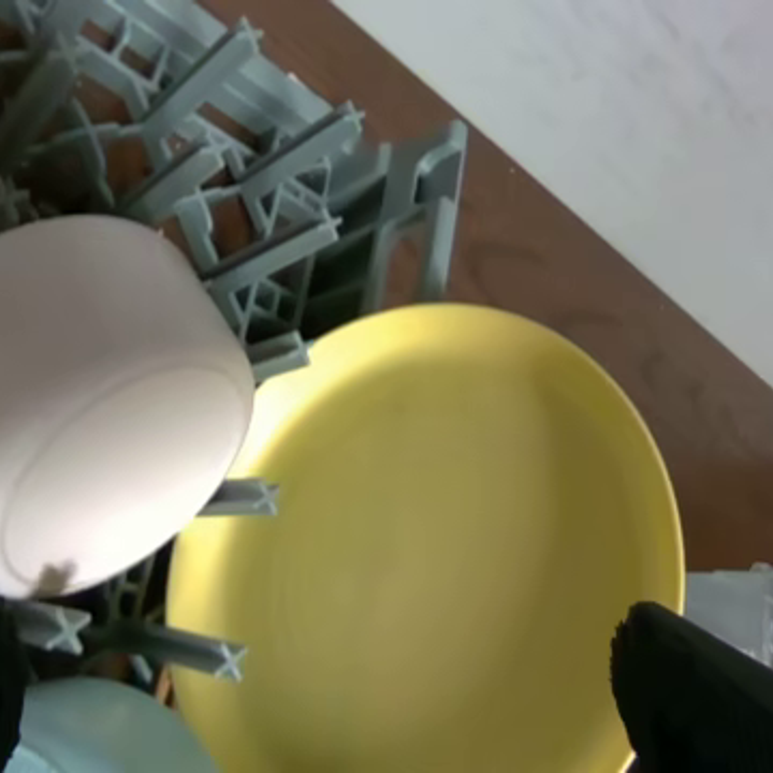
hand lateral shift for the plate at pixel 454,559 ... Right by 1.9 in.
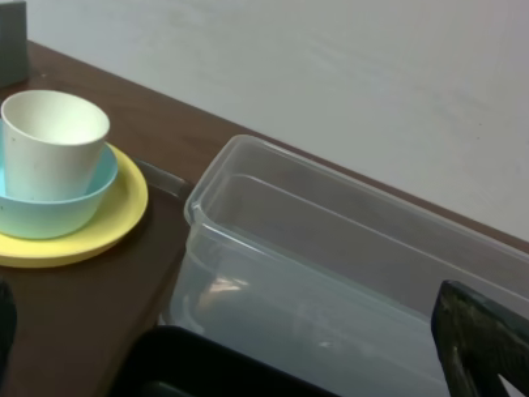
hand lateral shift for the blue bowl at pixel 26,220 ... Left by 5.3 in.
